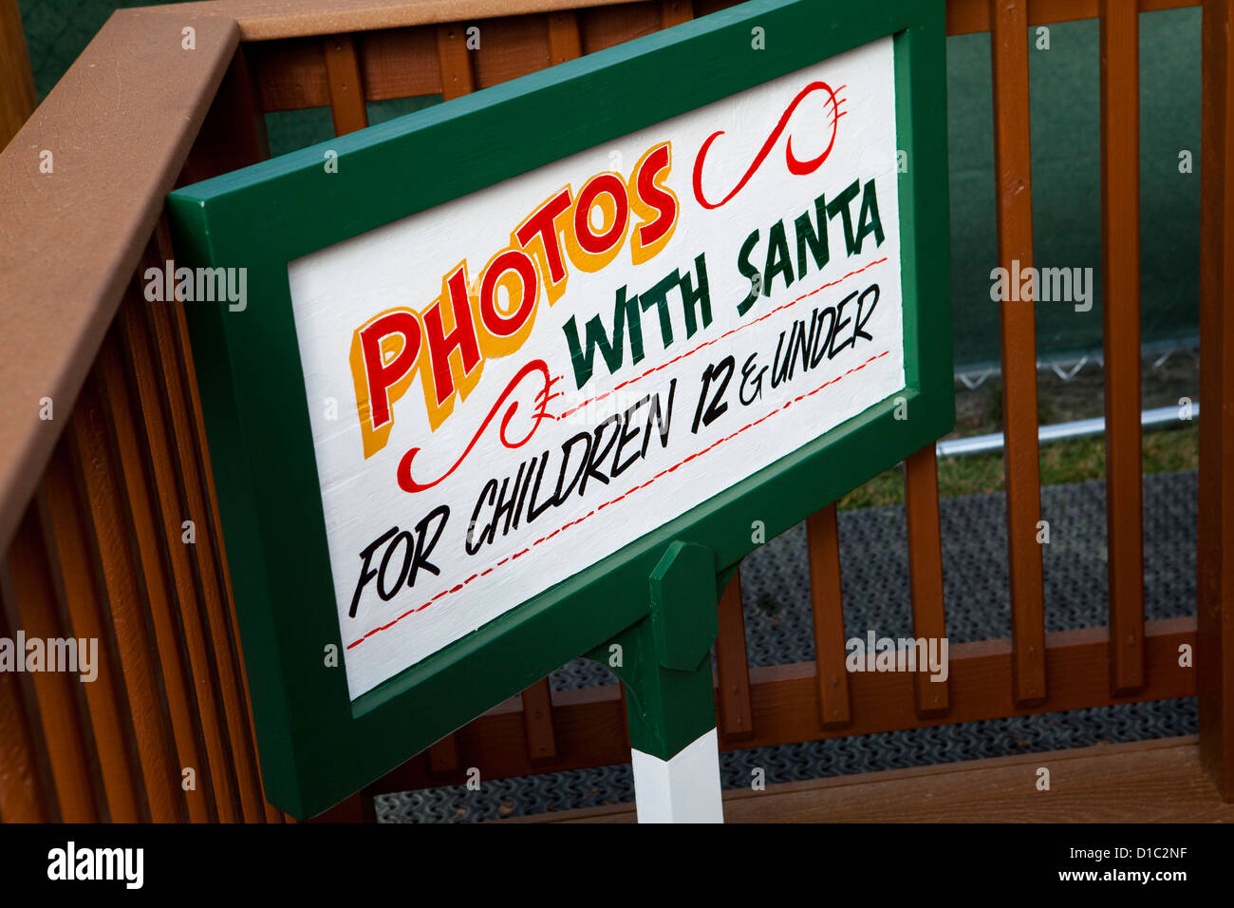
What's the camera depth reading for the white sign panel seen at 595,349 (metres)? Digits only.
1.61
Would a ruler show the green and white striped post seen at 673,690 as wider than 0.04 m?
Yes
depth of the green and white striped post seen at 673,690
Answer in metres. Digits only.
1.74
